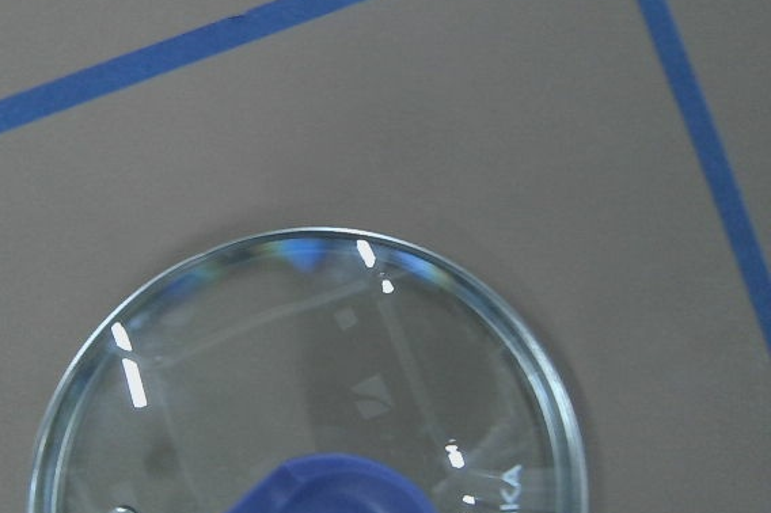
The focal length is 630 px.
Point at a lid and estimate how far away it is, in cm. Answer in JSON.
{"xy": [314, 401], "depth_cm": 20.5}
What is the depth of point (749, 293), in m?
0.22
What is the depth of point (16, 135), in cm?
20.0
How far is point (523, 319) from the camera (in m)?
0.21
